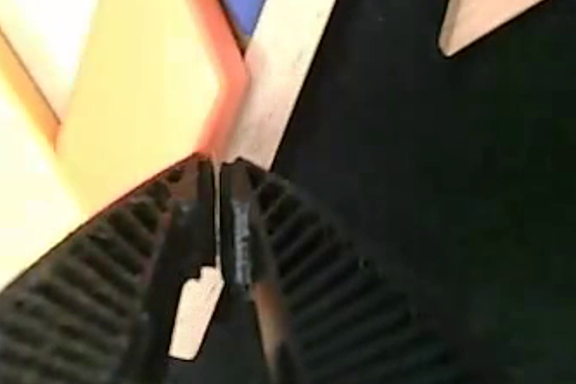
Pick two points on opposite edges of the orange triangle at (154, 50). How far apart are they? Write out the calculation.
Actual size ≈ 2.7 cm
Opposite edges: (88, 31), (244, 76)
Size in pixels = √((244 − 88)² + (76 − 31)²) = 162 px
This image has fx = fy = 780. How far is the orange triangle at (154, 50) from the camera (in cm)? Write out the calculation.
Depth = focal length × actual size / size in pixels = 780 × 2.7 / 162 = 13.0 cm
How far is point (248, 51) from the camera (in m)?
0.13
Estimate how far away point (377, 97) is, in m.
0.13
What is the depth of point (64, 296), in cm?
9.7
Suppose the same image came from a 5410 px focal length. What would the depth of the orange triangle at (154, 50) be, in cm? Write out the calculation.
Depth = focal length × actual size / size in pixels = 5410 × 2.7 / 162 = 90.2 cm
